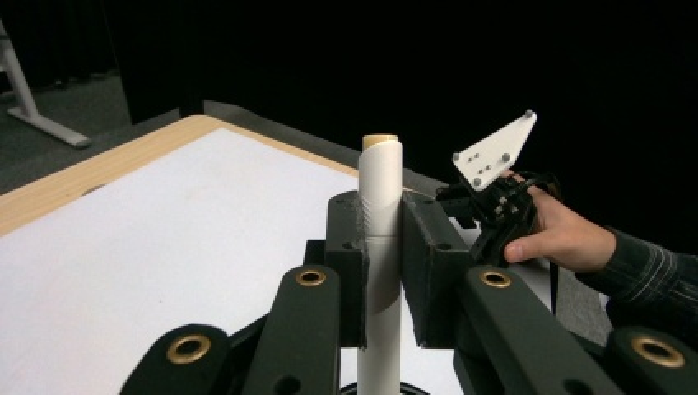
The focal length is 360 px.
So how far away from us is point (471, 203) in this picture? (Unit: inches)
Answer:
14.5
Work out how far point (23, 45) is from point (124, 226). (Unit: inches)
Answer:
85.7
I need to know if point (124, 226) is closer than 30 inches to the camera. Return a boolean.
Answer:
True
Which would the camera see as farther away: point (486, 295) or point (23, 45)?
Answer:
point (23, 45)
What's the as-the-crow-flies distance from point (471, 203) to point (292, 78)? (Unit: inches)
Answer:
30.8
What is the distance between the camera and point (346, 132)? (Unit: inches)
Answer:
38.3
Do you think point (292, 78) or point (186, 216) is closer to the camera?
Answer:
point (186, 216)
